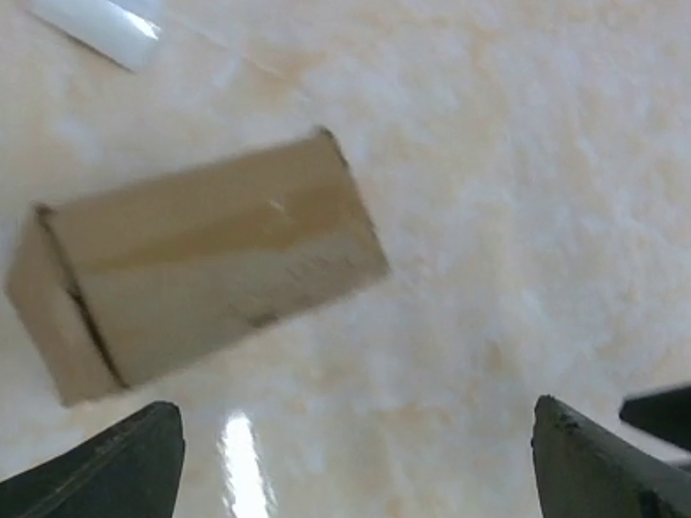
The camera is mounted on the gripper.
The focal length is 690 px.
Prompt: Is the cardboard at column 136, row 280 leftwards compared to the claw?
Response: yes

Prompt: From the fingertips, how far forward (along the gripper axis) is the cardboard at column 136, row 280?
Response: 0.067 meters more.

